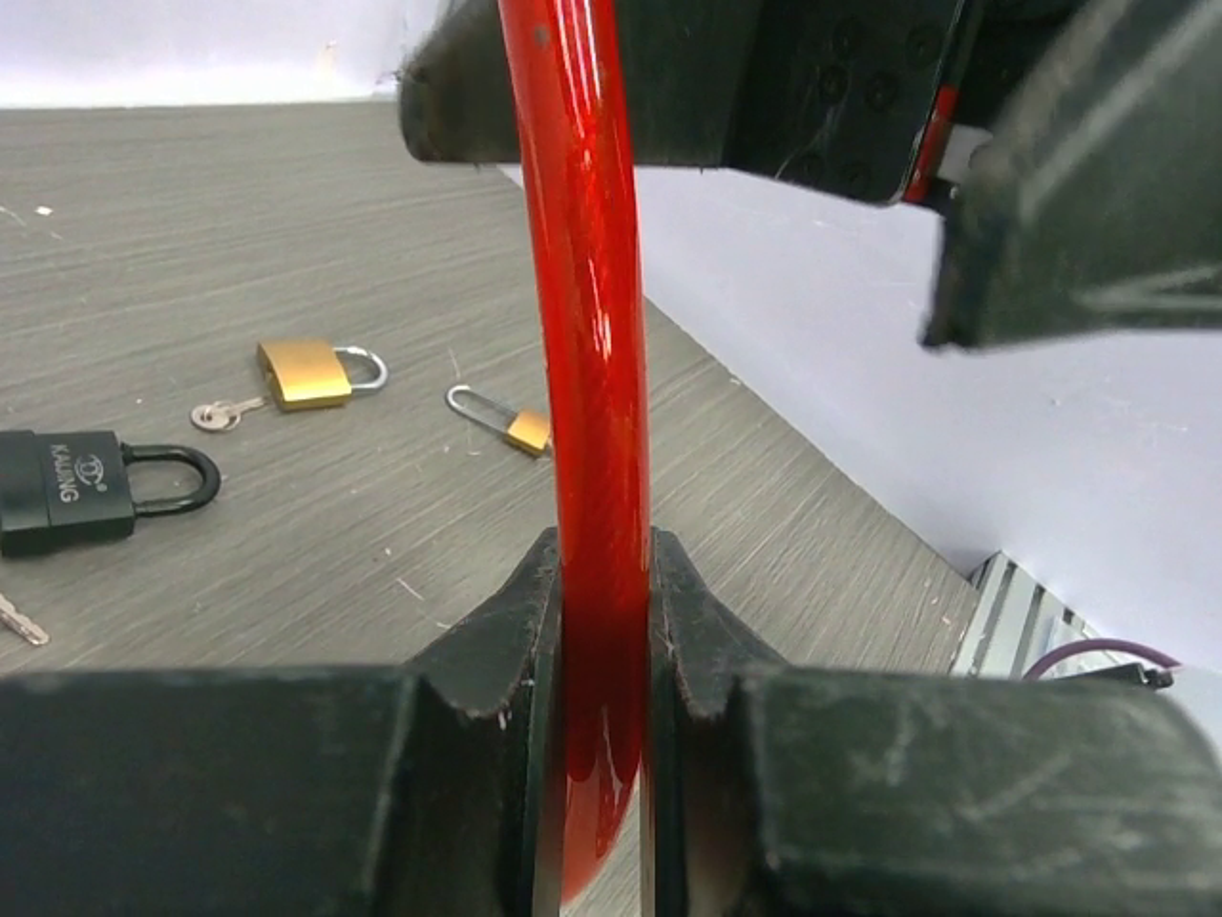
I'd like the real length of the brass padlock at 308,373, please. Round it. Answer: 7cm
Estimate how far from the lens the black padlock at 65,491 is. Round it. Answer: 32cm
Out of the brass padlock at 308,373 and the key at 35,640, which is closer in? Answer: The key
